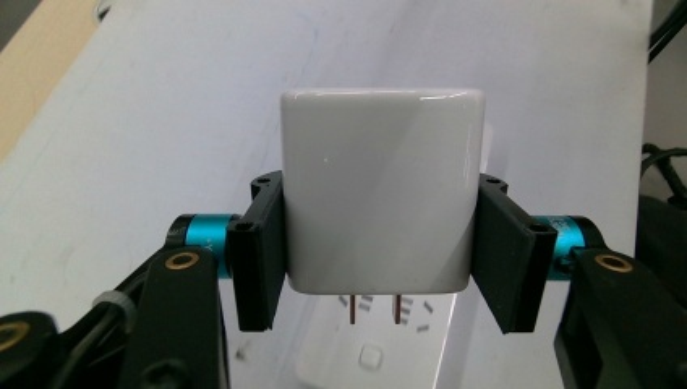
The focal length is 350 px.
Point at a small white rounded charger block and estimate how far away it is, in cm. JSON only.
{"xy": [383, 146], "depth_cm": 9.0}
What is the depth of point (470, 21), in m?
0.35
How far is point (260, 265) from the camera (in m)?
0.08
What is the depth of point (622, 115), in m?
0.31
